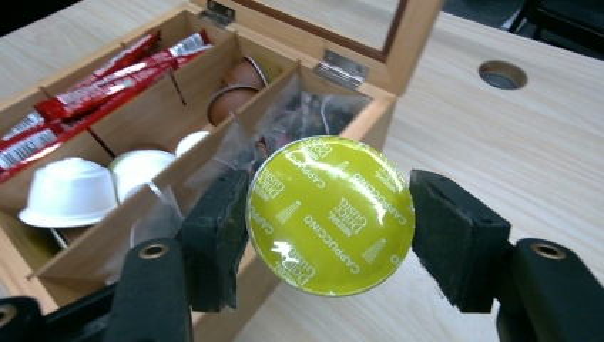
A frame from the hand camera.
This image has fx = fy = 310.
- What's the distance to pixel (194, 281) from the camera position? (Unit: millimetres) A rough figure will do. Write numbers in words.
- sixty-seven millimetres
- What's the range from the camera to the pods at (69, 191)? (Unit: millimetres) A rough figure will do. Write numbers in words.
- one hundred seventy-nine millimetres
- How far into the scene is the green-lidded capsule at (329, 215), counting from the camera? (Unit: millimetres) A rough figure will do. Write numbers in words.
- eighty millimetres
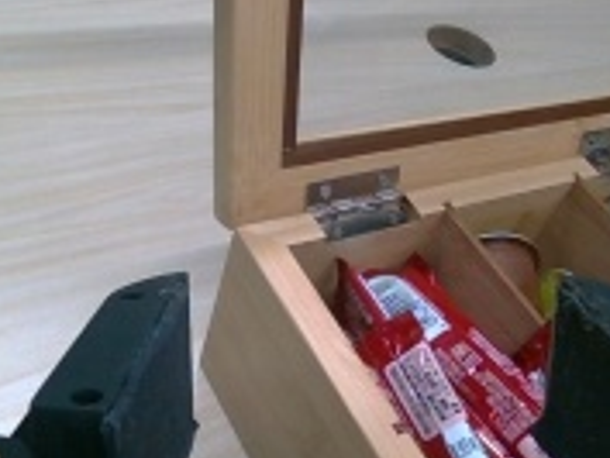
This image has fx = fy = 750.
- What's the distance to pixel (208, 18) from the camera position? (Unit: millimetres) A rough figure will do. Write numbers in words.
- four hundred sixty-one millimetres
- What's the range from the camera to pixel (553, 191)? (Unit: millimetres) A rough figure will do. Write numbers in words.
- two hundred ninety-five millimetres
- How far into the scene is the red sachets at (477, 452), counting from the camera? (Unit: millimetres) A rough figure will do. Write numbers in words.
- one hundred ninety-three millimetres
